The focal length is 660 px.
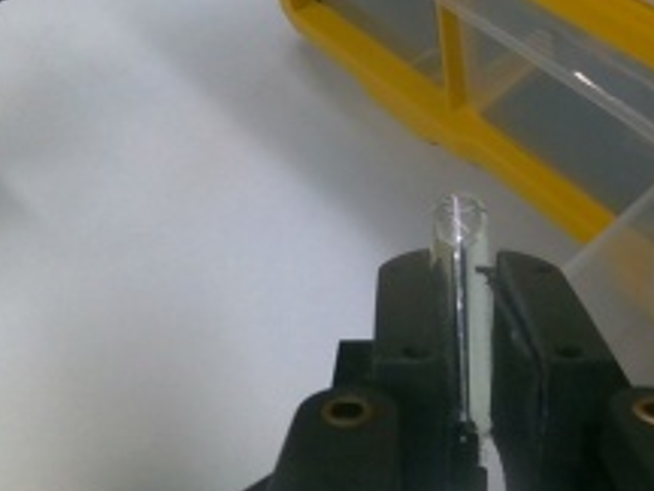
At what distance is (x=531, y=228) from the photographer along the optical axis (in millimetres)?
280

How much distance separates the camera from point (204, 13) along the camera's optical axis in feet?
1.393

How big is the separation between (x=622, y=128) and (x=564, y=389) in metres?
0.166

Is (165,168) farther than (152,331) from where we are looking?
Yes

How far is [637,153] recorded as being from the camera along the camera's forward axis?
0.210 m

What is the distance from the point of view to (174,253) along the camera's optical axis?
0.322 metres

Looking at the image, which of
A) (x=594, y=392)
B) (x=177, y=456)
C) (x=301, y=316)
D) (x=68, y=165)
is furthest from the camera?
(x=68, y=165)

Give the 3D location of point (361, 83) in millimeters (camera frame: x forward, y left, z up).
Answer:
(345, -19, 84)

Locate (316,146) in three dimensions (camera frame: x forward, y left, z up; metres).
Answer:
(0.338, 0.004, 0.050)

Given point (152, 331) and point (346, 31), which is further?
point (346, 31)

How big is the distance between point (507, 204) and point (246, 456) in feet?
0.503

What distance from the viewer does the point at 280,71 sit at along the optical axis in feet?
1.239

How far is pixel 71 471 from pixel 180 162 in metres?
0.160

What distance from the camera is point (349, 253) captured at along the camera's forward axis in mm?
296

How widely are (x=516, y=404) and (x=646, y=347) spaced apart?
0.614 feet

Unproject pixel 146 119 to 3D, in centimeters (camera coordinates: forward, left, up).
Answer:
(38.1, 9.8, 6.9)

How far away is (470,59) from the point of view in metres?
0.266

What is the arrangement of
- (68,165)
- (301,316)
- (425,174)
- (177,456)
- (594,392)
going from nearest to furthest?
(594,392) → (177,456) → (301,316) → (425,174) → (68,165)

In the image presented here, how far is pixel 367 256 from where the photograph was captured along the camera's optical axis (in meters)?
0.293

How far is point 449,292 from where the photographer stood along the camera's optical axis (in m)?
0.088

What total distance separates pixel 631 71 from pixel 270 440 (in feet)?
0.598

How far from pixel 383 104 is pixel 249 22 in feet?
0.393
